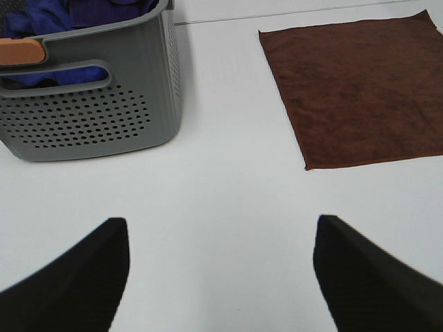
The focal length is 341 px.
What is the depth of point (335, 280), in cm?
10.3
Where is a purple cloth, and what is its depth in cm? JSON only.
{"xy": [94, 12], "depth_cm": 49.7}
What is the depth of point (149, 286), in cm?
35.9
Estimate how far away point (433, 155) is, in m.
0.456
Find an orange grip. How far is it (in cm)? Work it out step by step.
Position in the image: (21, 50)
Edges: (23, 39), (23, 64)
Size in the image = 64 - 39 = 25 px
Real size ≈ 2.4 cm
Depth = focal length * real size / size in the image = 341 * 2.4 / 25 = 32.7 cm
